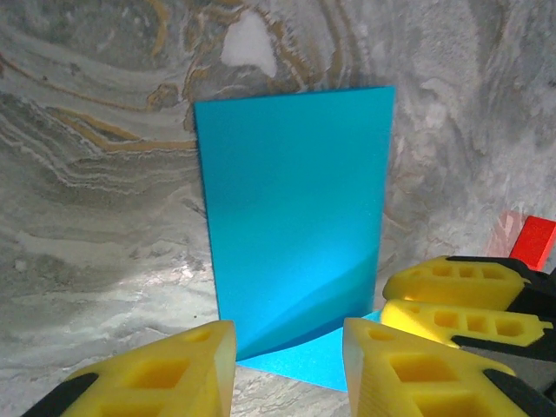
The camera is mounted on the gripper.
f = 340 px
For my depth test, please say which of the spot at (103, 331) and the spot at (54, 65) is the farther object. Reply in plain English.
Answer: Depth comparison of the spot at (103, 331) and the spot at (54, 65): the farther is the spot at (103, 331).
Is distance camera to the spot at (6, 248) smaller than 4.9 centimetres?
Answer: No
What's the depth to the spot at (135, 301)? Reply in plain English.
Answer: Along the camera's viewing axis, the spot at (135, 301) is 10.7 centimetres out.
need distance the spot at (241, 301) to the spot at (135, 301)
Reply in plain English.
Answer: The direct distance between the spot at (241, 301) and the spot at (135, 301) works out to 4.3 centimetres.
